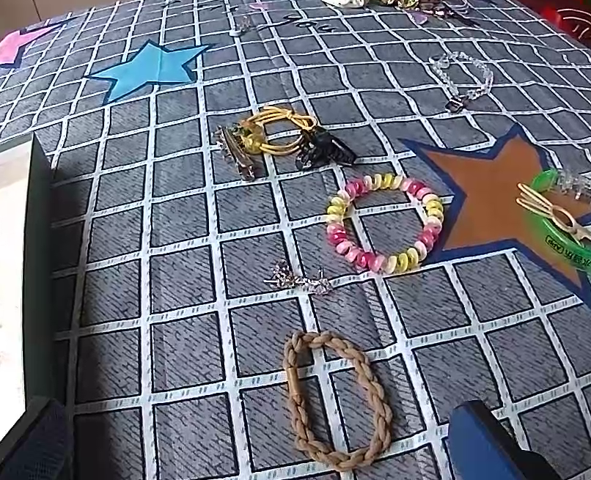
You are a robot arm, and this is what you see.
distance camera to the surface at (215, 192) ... 10.5 inches.
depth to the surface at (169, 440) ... 6.7 inches.
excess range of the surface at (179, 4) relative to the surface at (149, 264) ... 11.5 inches.
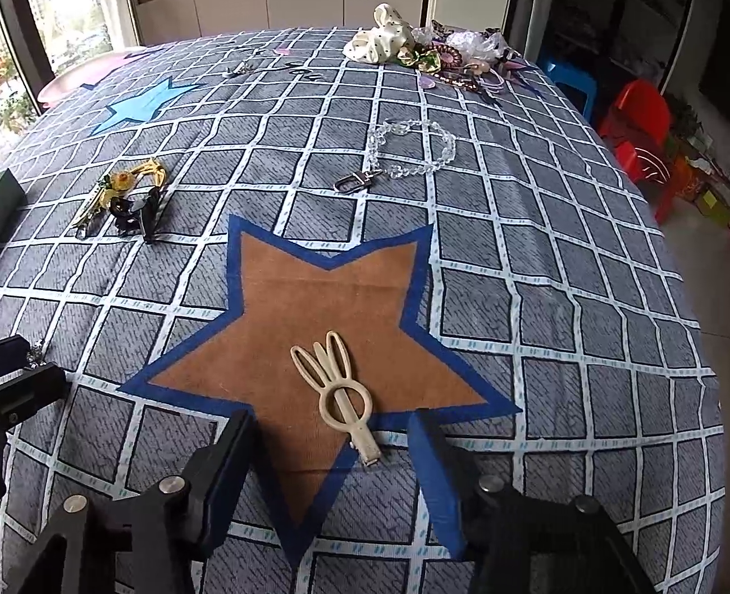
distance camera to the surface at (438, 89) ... 11.4 inches.
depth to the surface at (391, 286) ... 6.1 inches.
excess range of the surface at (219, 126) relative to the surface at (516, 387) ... 3.6 inches.
